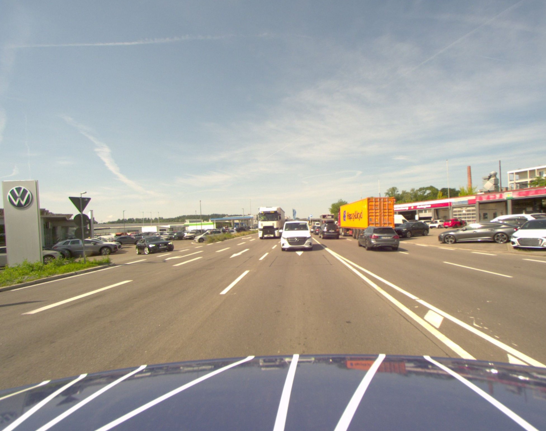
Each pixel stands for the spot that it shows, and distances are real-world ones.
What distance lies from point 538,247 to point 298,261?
11.8 m

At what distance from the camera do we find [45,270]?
11316mm

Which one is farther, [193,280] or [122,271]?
[122,271]

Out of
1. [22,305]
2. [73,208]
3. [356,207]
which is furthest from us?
[356,207]

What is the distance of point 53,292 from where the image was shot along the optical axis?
27.0 ft

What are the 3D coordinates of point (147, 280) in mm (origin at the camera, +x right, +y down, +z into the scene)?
(-4259, 2262, 9108)

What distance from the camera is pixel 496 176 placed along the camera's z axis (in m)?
46.9

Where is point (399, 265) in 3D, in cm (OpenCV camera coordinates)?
(516, 202, 980)

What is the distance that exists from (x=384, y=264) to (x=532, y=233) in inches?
346

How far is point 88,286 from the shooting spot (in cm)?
890

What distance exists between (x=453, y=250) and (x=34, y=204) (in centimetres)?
2181

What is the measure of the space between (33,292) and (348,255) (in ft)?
40.5

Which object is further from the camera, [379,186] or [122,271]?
[379,186]

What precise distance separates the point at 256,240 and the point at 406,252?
725 inches

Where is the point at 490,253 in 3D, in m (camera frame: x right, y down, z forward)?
(11.91, 2.05, 12.74)

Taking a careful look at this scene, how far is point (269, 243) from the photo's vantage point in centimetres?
2350

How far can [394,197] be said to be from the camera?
2099cm

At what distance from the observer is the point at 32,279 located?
9.79 m

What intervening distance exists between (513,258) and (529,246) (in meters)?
1.49

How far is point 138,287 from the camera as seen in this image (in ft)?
27.0

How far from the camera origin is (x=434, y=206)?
46365 millimetres

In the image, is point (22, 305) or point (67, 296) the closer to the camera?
point (22, 305)

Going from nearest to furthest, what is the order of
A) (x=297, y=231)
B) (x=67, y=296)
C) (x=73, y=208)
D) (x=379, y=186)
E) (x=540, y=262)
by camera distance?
(x=67, y=296) → (x=540, y=262) → (x=73, y=208) → (x=297, y=231) → (x=379, y=186)
